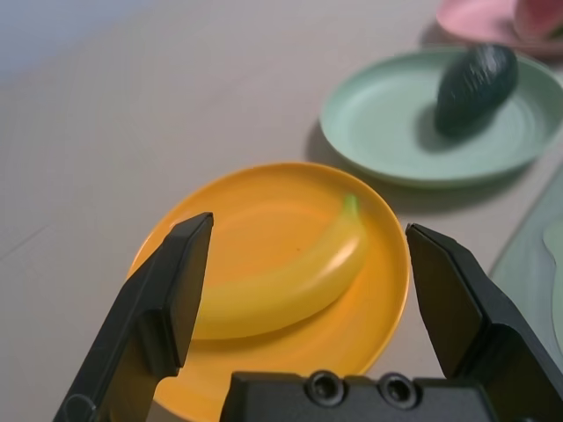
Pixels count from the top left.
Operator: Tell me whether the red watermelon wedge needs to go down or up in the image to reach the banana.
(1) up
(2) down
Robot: 2
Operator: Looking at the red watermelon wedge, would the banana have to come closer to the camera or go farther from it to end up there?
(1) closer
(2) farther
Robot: 2
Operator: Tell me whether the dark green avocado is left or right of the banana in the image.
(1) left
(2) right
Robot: 2
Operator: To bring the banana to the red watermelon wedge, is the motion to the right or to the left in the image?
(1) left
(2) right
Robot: 2
